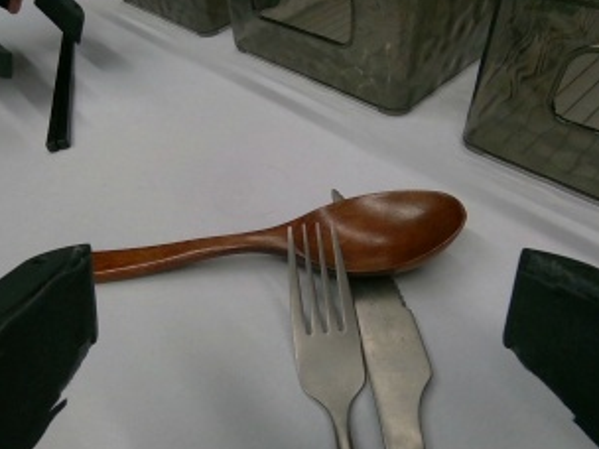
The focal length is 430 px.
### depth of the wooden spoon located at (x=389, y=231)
166 millimeters

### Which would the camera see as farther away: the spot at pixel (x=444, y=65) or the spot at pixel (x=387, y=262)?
the spot at pixel (x=444, y=65)

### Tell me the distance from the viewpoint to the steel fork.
158 millimeters

